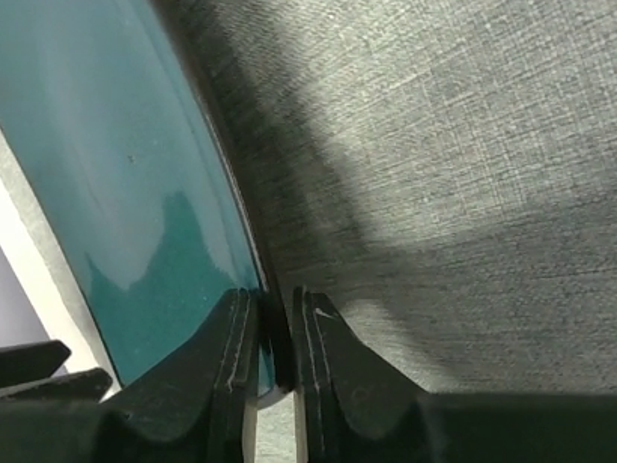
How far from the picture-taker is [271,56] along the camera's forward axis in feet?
0.45

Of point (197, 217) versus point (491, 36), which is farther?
point (197, 217)

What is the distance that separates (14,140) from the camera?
0.27m

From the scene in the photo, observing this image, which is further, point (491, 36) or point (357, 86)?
point (357, 86)

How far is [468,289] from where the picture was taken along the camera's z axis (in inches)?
4.83

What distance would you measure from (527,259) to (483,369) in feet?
0.10

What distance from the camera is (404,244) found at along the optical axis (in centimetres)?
13.1

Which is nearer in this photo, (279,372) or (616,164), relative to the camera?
(616,164)

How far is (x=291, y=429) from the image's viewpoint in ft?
0.70

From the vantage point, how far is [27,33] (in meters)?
0.20

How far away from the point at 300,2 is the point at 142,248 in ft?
0.36

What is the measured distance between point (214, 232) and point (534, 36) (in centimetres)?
9.3

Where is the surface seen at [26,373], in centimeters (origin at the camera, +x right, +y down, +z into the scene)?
(-17.2, 8.7, 35.5)

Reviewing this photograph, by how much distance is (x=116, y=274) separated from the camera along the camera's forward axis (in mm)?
236

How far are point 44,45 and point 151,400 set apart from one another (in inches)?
6.29

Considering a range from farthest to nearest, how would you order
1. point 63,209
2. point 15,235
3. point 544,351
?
point 15,235, point 63,209, point 544,351

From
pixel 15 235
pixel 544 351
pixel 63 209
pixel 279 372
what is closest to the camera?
pixel 544 351

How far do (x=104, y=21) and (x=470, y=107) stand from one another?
0.338ft

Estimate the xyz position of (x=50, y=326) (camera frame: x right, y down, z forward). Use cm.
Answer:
(-21.9, 8.1, 49.3)

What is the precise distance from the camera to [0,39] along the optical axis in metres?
0.23

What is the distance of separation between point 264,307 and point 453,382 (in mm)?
47

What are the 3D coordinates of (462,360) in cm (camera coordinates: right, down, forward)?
(3.4, 2.8, 13.3)

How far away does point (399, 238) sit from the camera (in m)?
0.13
